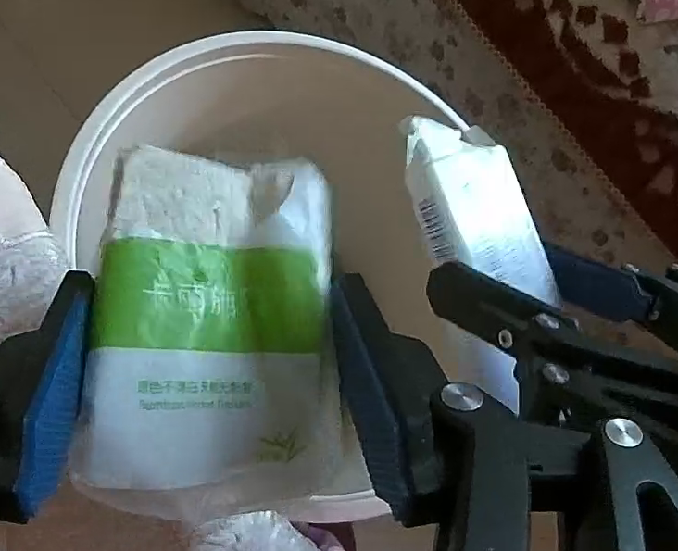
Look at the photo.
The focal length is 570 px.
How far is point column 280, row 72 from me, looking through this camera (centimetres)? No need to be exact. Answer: Depth: 33 cm.
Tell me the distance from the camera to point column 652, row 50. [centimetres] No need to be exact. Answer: Close to 46 cm.
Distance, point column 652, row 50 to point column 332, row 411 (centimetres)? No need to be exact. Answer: roughly 51 cm
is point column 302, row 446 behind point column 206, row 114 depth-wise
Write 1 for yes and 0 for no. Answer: 0
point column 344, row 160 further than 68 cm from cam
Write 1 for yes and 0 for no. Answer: 0
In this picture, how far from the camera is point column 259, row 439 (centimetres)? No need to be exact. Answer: 11 cm, roughly.
